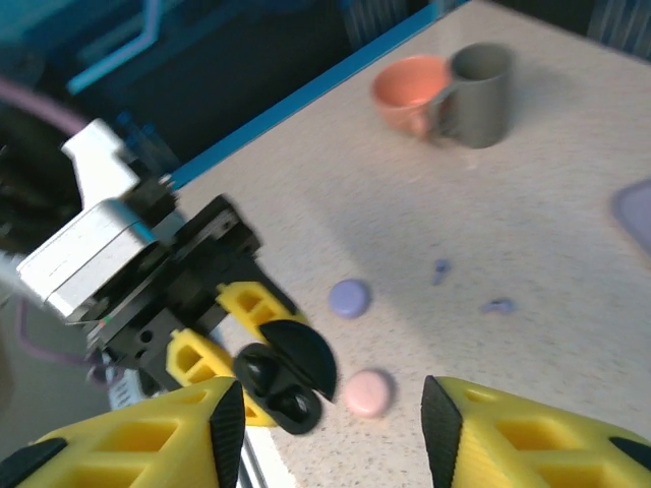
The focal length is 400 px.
camera-nearest of the pink case at pixel (366,391) and the spot at pixel (315,54): pink case at pixel (366,391)
estimated depth of the spot at pixel (432,82) (inches): 23.2
more remote of the spot at pixel (412,129) and the lilac case at pixel (349,297): spot at pixel (412,129)
closer to viewer the spot at pixel (374,38) vs the spot at pixel (532,283): spot at pixel (532,283)
depth reading for the spot at pixel (274,191) (inches): 25.5
the spot at pixel (556,263) observed depth (inches): 17.5
